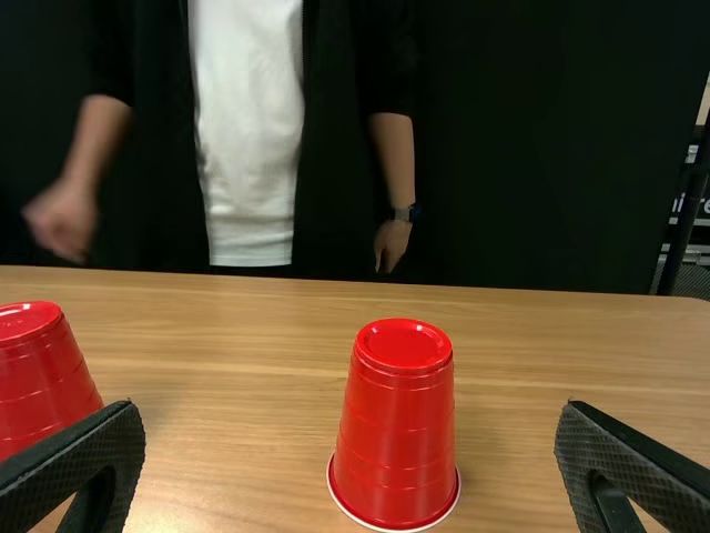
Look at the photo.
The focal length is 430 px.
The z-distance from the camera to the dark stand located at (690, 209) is 1029 mm.
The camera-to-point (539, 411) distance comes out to 385 mm.
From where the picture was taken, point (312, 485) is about 309 mm away.
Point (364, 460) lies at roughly 277 mm from the camera.
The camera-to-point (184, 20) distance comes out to 591 mm.
